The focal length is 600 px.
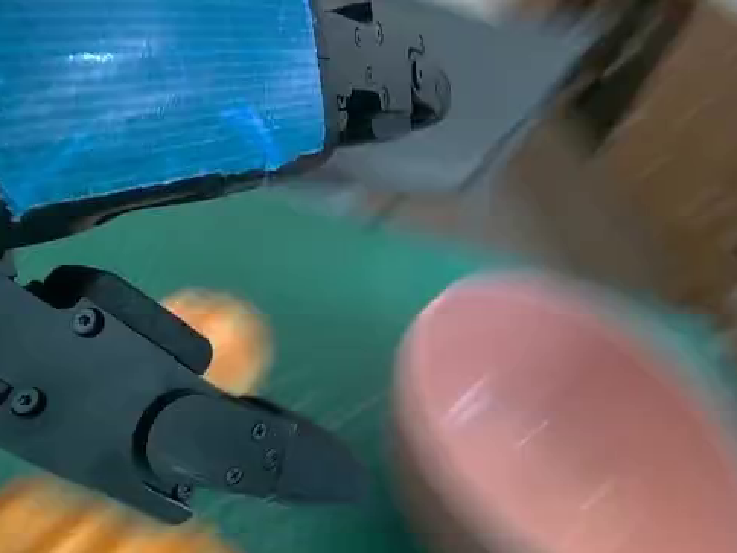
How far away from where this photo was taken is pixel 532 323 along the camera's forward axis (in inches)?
15.38

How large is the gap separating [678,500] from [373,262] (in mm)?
267

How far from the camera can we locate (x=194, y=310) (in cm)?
32.9

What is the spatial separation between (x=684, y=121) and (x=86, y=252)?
2482mm

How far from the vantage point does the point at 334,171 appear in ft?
3.792

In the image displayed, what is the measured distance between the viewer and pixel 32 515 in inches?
8.95

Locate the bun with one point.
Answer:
[221, 335]

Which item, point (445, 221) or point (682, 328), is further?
point (445, 221)

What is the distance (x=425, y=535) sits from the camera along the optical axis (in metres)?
0.319

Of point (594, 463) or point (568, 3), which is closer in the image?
point (594, 463)

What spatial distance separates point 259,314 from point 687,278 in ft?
6.063

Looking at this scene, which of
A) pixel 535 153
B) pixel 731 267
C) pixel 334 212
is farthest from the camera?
pixel 535 153

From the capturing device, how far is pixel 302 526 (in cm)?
30.9

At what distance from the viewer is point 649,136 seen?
2517mm

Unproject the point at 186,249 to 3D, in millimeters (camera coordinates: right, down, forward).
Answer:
(-133, -20, 429)

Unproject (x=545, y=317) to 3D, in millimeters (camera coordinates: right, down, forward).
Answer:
(113, 26, 391)

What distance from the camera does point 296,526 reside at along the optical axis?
30.8cm

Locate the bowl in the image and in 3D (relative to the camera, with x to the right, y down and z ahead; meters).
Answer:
(579,462), at (0.132, 0.117, 0.384)

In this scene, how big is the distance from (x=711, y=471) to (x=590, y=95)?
9.870 feet
